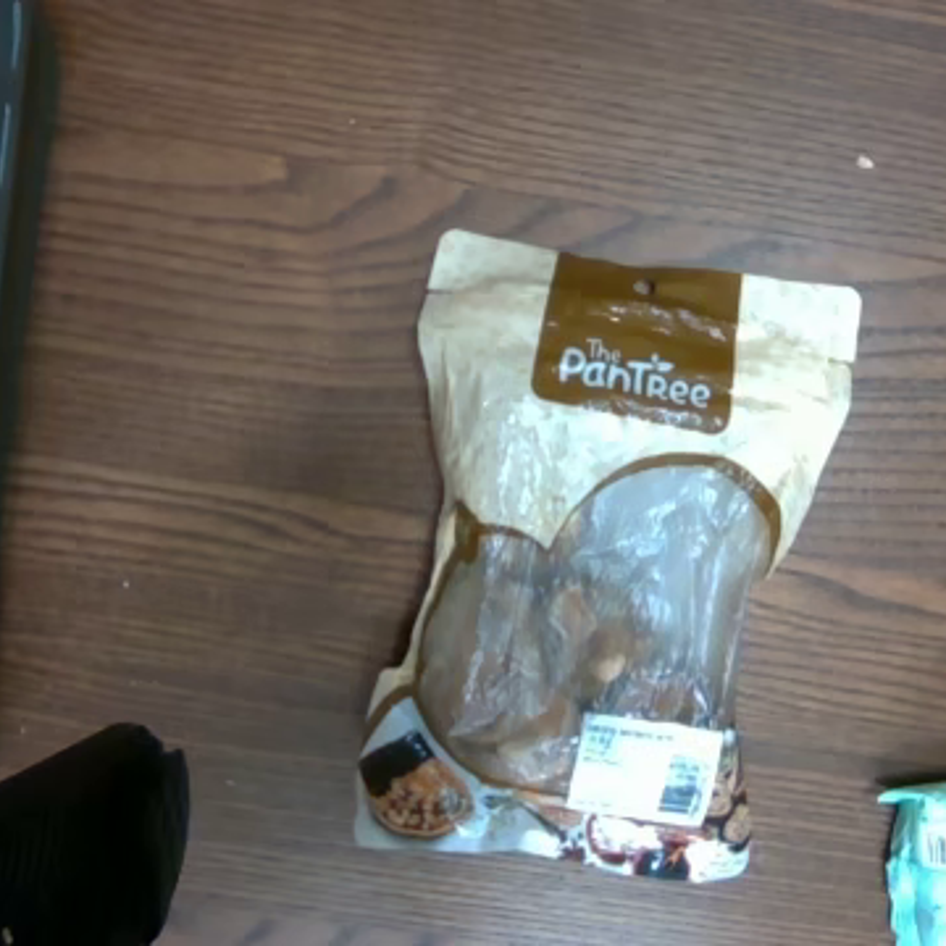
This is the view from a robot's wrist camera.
Operator: open gripper how much for the white barcode label at <647, 763>?
Robot: 0.049 metres
Operator: what depth is the brown snack bag at
Robot: 0.298 metres
Operator: Quick one: depth of the white barcode label at <647, 763>?
Robot: 0.295 metres
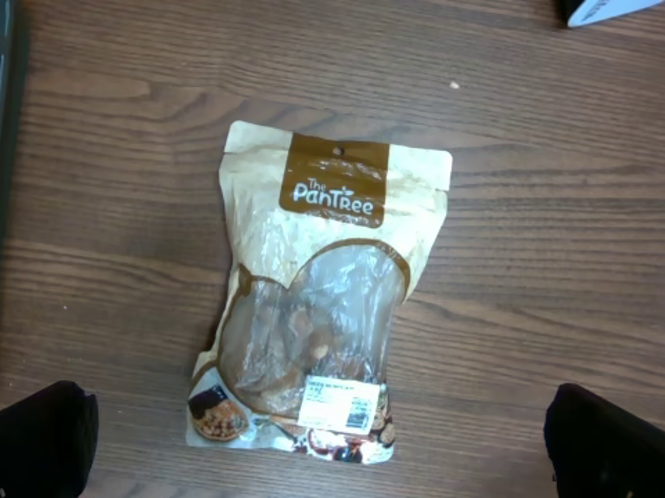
Operator: what depth is the brown snack bag at
Robot: 0.298 metres
Operator: Quick one: depth of the white barcode label?
Robot: 0.295 metres
